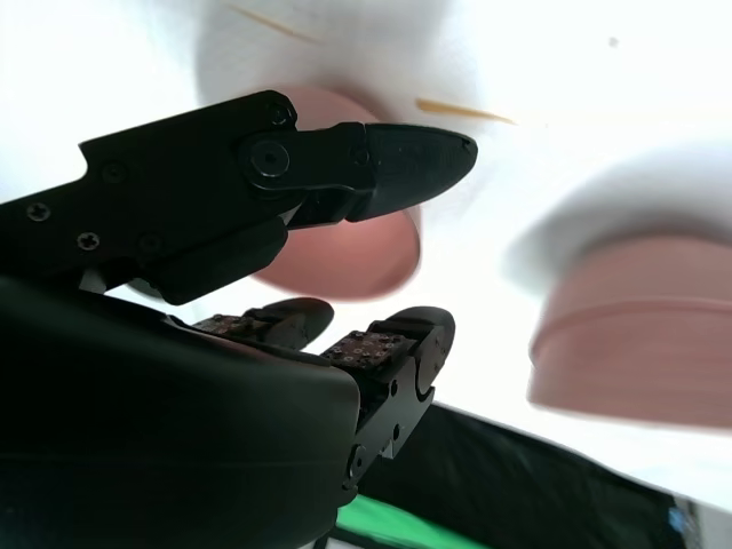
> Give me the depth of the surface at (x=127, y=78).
229 mm
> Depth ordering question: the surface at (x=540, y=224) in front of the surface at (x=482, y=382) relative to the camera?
Yep
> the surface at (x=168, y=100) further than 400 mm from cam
Nope
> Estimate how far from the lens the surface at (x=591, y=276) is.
227 mm
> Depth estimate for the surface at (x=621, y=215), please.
219 mm
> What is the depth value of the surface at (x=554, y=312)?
231 mm
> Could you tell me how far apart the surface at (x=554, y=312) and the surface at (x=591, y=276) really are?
26 mm
